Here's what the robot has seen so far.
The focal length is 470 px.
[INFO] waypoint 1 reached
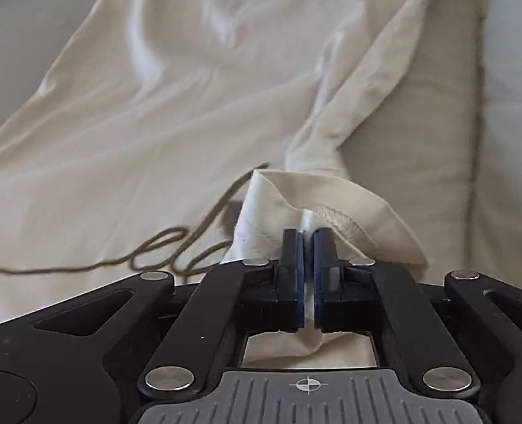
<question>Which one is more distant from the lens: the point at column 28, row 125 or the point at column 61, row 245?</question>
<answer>the point at column 28, row 125</answer>
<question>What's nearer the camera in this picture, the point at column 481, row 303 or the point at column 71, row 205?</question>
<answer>the point at column 481, row 303</answer>
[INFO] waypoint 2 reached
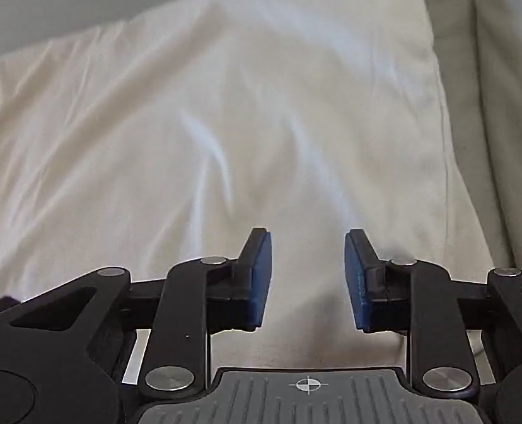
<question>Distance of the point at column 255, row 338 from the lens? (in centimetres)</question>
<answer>~19.1 cm</answer>
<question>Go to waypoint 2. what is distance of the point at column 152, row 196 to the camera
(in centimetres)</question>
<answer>~24.4 cm</answer>
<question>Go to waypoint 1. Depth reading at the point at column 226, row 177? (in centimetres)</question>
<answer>~33.7 cm</answer>
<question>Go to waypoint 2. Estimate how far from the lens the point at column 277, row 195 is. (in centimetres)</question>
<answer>~21.3 cm</answer>
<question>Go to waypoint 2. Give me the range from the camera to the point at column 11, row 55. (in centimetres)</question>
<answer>~36.8 cm</answer>
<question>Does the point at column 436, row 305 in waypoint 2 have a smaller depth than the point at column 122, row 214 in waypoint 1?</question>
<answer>yes</answer>
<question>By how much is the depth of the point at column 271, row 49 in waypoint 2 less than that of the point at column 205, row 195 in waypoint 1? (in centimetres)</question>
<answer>7.7 cm</answer>
